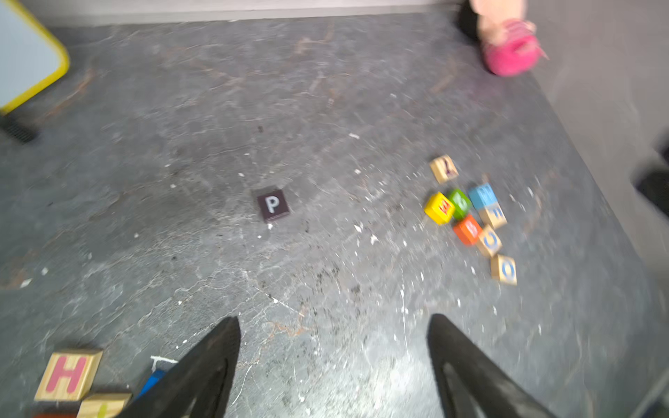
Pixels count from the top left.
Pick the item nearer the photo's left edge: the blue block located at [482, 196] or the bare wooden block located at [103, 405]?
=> The bare wooden block.
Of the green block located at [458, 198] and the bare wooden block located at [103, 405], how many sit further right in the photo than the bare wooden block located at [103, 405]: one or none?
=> One.
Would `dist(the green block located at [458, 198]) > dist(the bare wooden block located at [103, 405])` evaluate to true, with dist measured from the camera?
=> Yes.
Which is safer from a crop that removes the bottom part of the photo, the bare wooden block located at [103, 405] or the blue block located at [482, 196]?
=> The blue block.
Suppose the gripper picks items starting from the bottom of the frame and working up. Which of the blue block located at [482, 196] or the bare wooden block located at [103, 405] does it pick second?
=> The blue block.
